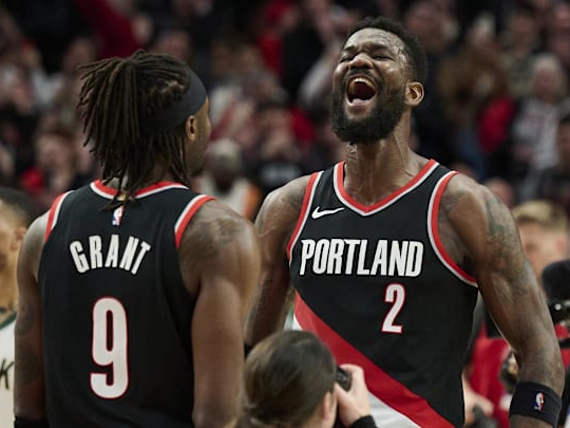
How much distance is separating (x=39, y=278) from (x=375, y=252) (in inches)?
55.7

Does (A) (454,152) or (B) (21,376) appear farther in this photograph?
(A) (454,152)

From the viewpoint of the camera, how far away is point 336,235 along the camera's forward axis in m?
9.32

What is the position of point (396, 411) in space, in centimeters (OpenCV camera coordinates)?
(38, 68, 898)

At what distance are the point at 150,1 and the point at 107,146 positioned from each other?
2165cm

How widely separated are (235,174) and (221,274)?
566 inches

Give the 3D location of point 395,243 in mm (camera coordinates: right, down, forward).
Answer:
(386, 104, 9110)

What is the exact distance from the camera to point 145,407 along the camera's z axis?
785 centimetres

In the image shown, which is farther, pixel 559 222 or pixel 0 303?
pixel 559 222

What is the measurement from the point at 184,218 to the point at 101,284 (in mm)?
339

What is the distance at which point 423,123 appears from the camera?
2456 cm

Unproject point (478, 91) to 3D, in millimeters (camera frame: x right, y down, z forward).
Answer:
(1920, -1214, 25784)

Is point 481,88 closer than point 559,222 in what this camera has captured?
No

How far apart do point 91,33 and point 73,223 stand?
19.9 metres

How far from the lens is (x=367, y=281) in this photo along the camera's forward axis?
9.11 metres

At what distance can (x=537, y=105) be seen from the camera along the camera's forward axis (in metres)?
24.5

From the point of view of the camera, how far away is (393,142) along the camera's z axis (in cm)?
948

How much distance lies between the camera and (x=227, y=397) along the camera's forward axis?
767 centimetres

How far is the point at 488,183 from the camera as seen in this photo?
23.2 m

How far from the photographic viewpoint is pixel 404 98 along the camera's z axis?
9461 mm

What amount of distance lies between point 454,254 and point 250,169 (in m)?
14.3

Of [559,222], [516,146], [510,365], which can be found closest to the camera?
[510,365]

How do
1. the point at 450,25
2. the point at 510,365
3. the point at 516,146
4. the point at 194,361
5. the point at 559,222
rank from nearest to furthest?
1. the point at 194,361
2. the point at 510,365
3. the point at 559,222
4. the point at 516,146
5. the point at 450,25
